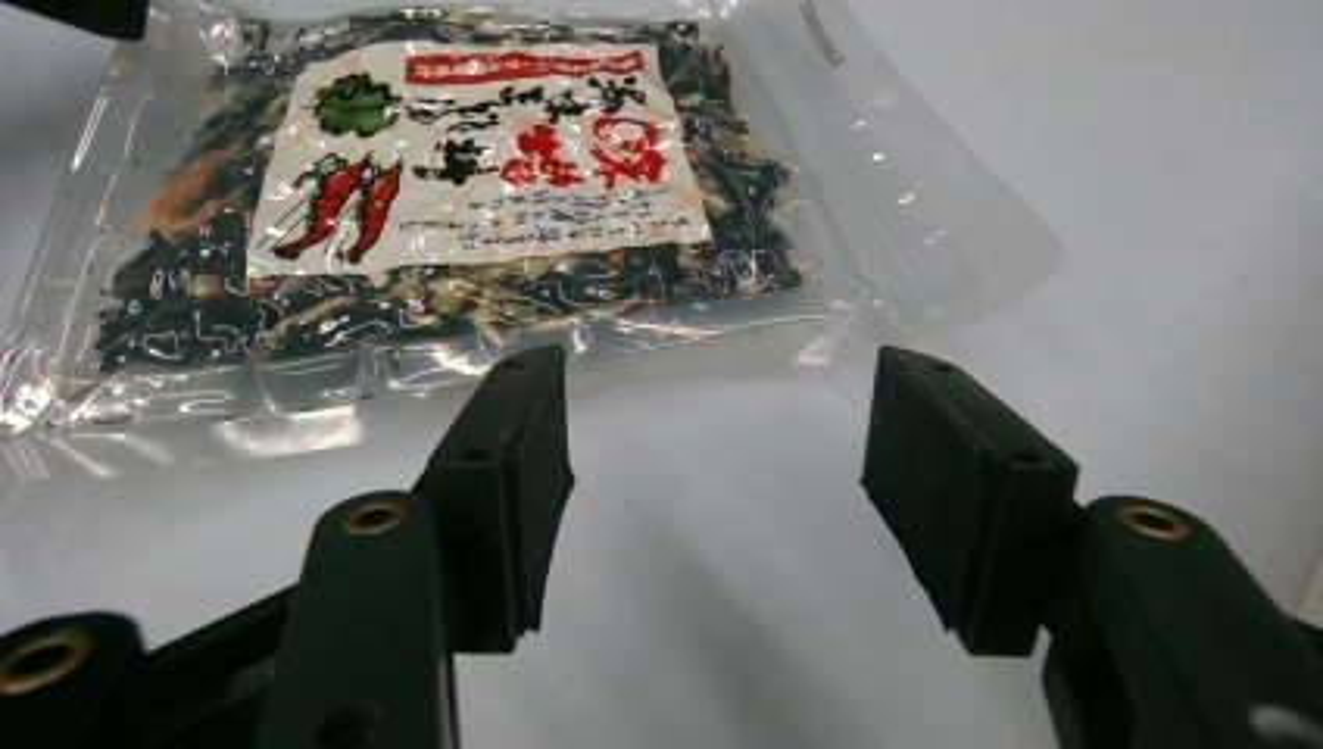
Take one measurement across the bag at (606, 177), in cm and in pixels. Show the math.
Real size ≈ 29.8 cm
Edges: (51, 223), (959, 149)
Apparent size = √((959 − 51)² + (223 − 149)²) = 911 px
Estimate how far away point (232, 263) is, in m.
0.169
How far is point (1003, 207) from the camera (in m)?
0.207
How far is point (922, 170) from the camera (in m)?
0.219
